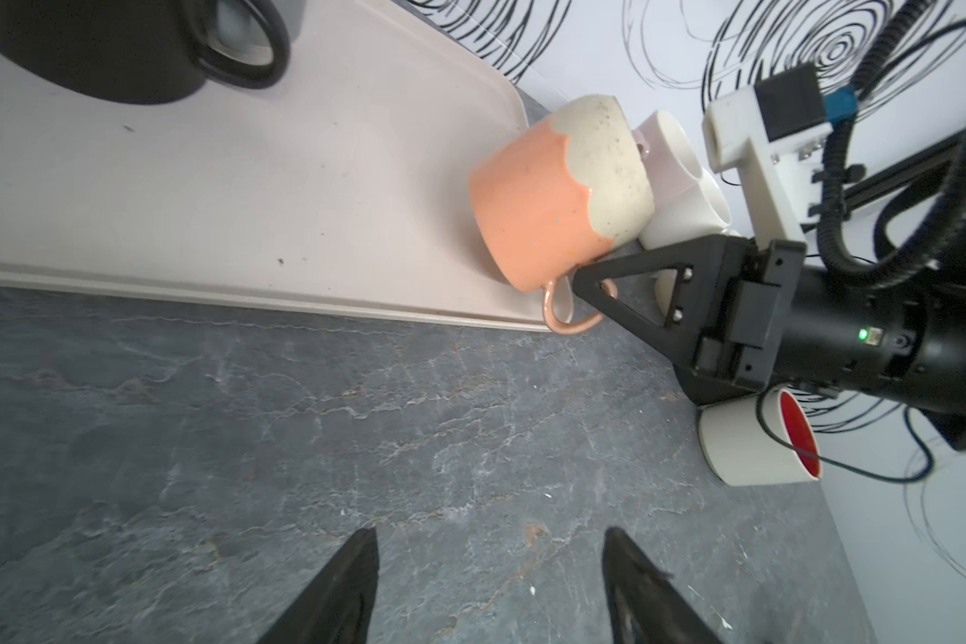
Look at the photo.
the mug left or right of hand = Right
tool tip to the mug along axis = 15.5 centimeters
